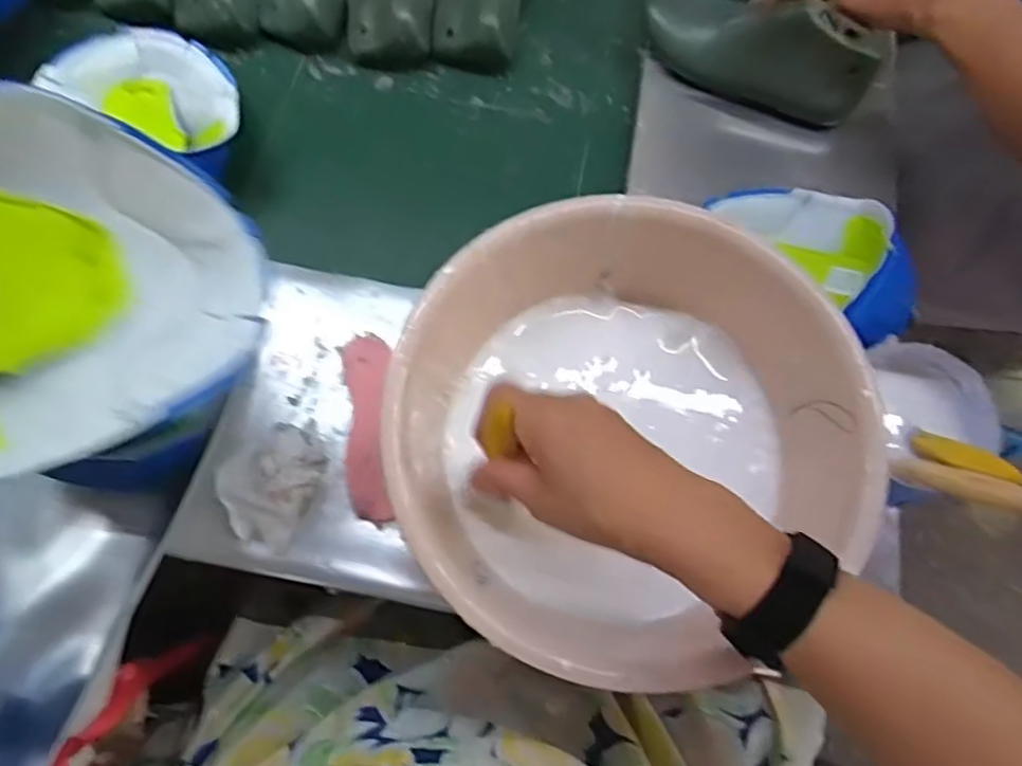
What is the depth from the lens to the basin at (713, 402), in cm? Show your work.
Edge pixels: (382, 445), (888, 445)
Physical span across the line of sight ~ 34.9 cm
Apparent span = 888 - 382 = 506 px
Focal length ~ 670 px
Depth = focal length * physical span / apparent span = 670 * 34.9 / 506 = 46.2 cm
